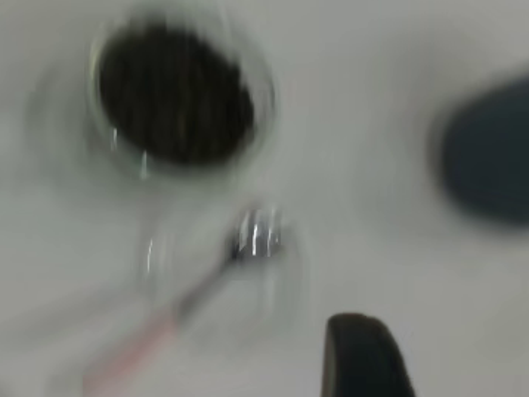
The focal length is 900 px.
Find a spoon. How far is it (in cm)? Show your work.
Position in the image: (254, 239)
Endpoints: (82, 381), (280, 217)
Span in the image = √((280 − 82)² + (381 − 217)²) = 257 px
Actual span ≈ 13.5 cm
Distance from the camera = focal length × actual span ÷ span in the image = 900 × 13.5 ÷ 257 = 47.3 cm
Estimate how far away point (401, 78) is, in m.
0.538
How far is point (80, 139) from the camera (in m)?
0.454
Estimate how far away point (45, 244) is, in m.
0.433
